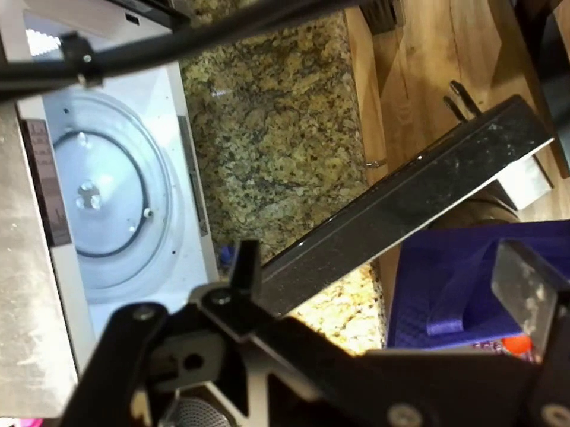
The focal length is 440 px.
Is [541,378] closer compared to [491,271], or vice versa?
[541,378]

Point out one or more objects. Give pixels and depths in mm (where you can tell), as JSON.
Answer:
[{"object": "speckled granite counter", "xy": [278, 130], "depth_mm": 578}, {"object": "round clear glass turntable", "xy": [107, 190]}]

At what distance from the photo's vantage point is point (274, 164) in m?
0.587

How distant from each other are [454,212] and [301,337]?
1.253 metres

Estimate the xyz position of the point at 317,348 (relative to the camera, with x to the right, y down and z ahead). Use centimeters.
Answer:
(0.7, 2.8, 8.8)

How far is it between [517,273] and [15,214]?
1.249 ft

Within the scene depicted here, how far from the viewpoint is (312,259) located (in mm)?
281

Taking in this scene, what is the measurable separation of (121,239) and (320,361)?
1.883 ft

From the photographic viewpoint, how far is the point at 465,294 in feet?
1.458

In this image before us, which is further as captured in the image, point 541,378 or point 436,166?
point 436,166

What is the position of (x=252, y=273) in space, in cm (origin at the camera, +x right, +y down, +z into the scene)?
(-1.0, 1.8, 13.1)

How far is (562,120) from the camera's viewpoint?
1.140 m

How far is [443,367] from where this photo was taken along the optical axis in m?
0.091

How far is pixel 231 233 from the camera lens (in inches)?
24.46

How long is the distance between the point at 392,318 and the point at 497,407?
412 mm

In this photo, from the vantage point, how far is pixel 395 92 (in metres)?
1.338

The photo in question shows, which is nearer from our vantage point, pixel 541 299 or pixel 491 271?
pixel 541 299

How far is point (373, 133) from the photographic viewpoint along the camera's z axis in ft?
3.305
